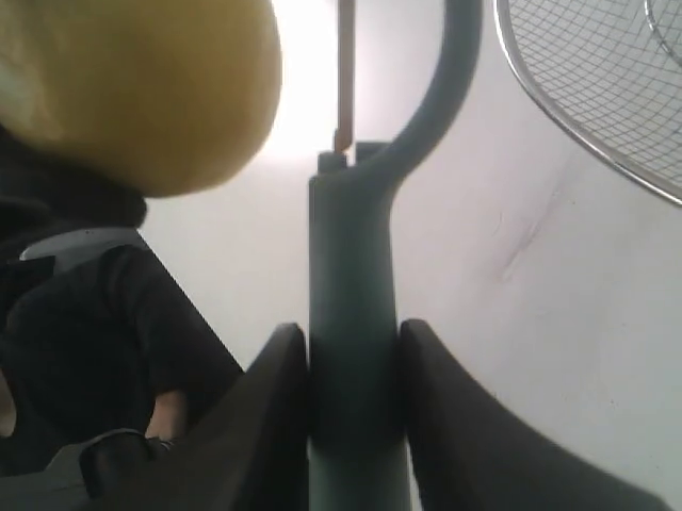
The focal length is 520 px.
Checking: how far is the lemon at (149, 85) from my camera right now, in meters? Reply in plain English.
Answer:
Looking through the camera, the lemon at (149, 85) is about 0.093 meters away.
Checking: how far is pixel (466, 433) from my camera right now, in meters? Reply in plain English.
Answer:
Looking through the camera, pixel (466, 433) is about 0.072 meters away.
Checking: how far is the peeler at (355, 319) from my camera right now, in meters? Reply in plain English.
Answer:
Looking through the camera, the peeler at (355, 319) is about 0.109 meters away.
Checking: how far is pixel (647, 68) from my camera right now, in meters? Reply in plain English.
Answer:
Looking through the camera, pixel (647, 68) is about 0.259 meters away.
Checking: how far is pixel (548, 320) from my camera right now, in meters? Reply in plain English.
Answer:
Looking through the camera, pixel (548, 320) is about 0.299 meters away.
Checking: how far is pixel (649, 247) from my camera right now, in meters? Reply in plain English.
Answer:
Looking through the camera, pixel (649, 247) is about 0.263 meters away.
